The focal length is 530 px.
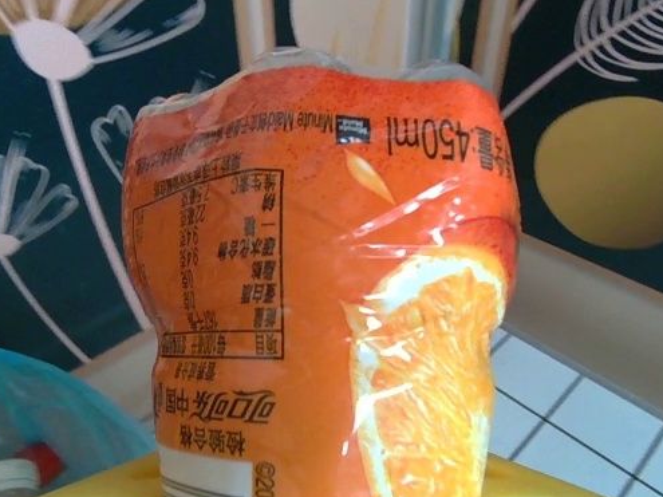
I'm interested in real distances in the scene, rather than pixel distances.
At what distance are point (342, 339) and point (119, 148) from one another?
45.8 cm

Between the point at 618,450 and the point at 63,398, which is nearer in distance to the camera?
the point at 63,398

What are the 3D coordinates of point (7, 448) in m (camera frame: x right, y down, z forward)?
(-0.207, 0.127, 0.318)

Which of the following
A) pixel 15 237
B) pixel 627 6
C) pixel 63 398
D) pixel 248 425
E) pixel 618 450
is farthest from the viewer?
pixel 618 450

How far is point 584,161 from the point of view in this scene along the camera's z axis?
2.062ft

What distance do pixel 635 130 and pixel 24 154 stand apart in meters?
0.59

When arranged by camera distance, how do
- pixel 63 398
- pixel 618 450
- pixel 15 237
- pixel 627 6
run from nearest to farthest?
pixel 63 398, pixel 15 237, pixel 627 6, pixel 618 450

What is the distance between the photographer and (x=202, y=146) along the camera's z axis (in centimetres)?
6.5

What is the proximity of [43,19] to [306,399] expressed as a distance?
0.42 meters

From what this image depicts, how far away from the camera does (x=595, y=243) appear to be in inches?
25.88

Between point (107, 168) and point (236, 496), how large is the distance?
459 mm

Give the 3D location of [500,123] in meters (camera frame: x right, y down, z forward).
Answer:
(0.022, -0.016, 0.071)

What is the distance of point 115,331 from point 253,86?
1.752 ft

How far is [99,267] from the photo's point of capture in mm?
496

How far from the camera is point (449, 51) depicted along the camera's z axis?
0.68 metres

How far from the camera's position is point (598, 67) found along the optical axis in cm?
57.9

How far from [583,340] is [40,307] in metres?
0.66

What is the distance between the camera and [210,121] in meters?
0.07

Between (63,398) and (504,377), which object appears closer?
(63,398)

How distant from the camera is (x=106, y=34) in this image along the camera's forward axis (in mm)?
415

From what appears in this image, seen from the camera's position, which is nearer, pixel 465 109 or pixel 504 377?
pixel 465 109

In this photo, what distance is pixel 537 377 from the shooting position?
662mm

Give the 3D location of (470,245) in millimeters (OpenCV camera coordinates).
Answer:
(16, 0, 63)
